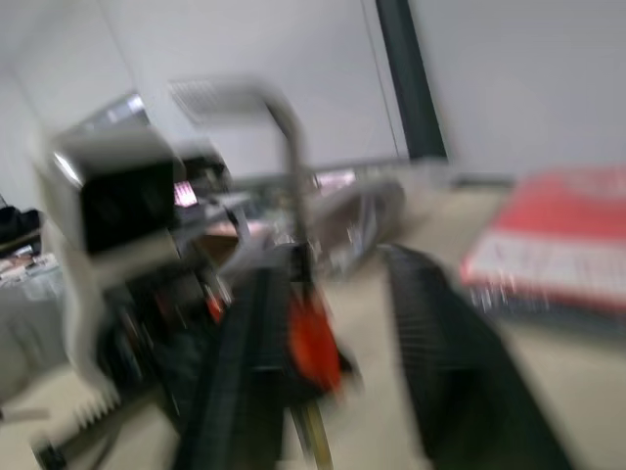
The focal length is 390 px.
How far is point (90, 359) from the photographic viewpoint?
0.160 metres

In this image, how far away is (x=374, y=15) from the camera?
757 mm

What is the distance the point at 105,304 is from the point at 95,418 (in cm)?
4.6

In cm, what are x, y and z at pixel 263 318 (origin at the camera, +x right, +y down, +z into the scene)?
(-0.8, 1.5, 7.0)

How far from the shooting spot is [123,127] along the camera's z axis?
156 mm

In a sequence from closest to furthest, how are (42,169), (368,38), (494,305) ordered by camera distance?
(42,169) → (494,305) → (368,38)

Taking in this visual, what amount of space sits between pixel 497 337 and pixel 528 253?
0.304m

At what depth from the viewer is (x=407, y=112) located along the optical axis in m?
0.817

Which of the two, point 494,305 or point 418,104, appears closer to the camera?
point 494,305

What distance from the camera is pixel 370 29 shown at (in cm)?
77.4

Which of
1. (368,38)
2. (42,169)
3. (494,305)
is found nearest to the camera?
(42,169)

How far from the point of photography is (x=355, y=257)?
0.463 meters

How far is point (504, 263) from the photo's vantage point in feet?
1.078

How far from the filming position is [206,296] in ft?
0.593

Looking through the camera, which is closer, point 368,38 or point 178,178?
point 178,178

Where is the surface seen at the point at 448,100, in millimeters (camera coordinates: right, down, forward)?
(283, -268, 776)

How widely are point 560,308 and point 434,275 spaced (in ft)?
0.869

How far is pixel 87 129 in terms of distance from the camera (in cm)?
14.7

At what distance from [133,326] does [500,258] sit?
11.76 inches

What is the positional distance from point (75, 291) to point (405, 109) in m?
0.780

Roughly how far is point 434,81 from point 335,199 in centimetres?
41.3

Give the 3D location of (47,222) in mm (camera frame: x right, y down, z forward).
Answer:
(-102, -4, 150)
